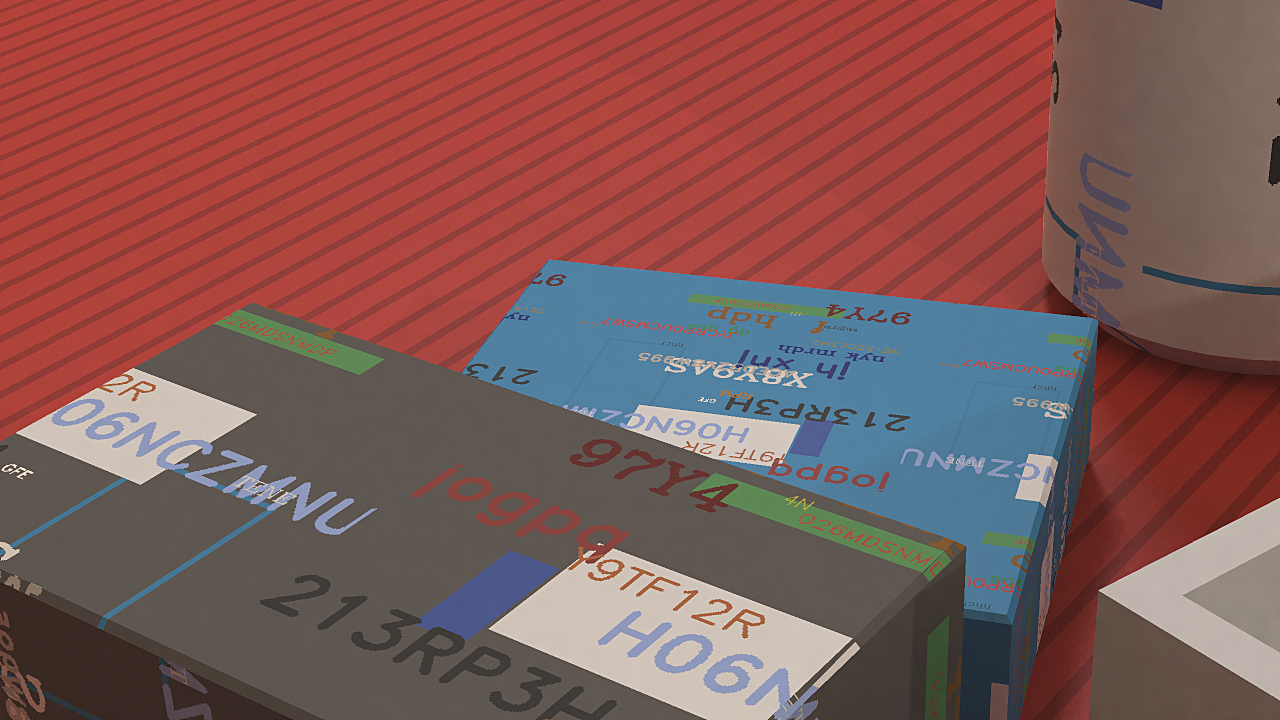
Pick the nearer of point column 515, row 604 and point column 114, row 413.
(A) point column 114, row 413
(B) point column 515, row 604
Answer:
B
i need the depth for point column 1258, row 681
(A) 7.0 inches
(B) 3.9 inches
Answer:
A
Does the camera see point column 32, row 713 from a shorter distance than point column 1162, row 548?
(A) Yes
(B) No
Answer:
A
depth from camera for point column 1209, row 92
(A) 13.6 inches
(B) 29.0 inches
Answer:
A
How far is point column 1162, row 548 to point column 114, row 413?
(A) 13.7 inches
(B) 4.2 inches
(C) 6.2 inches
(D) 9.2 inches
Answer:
C
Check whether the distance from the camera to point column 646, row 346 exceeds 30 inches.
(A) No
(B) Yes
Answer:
A
